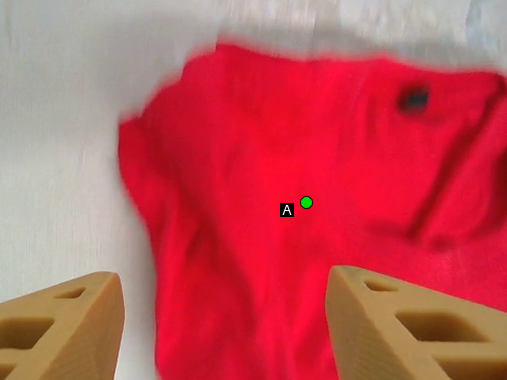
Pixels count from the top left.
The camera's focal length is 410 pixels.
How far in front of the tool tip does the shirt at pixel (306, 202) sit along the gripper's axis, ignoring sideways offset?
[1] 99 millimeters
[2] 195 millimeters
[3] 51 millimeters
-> [1]
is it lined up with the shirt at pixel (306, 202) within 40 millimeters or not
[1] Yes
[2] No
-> [2]
